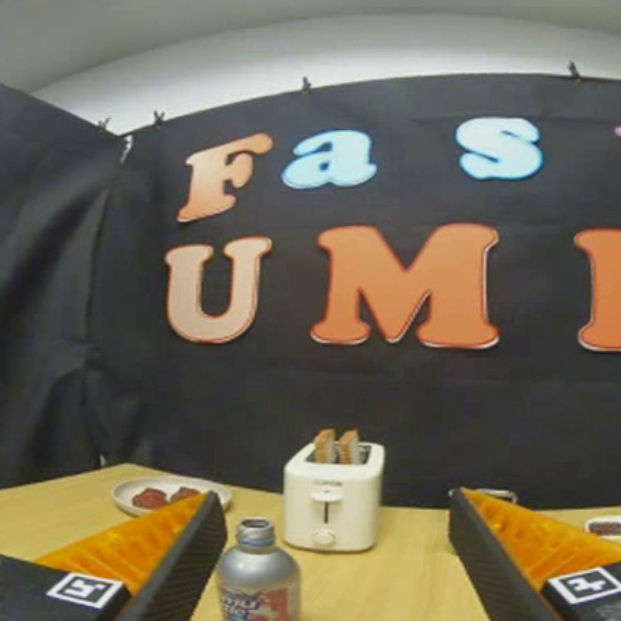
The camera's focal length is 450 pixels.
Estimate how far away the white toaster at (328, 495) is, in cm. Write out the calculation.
Actual span ≈ 11.9 cm
Edge pixels: (284, 493), (380, 498)
Span in the image = √((380 − 284)² + (498 − 493)²) = 96 px
Depth = focal length × actual span / span in the image = 450 × 11.9 / 96 = 55.8 cm
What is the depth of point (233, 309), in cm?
94.2
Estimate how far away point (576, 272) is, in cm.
72.1
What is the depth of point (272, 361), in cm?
90.5
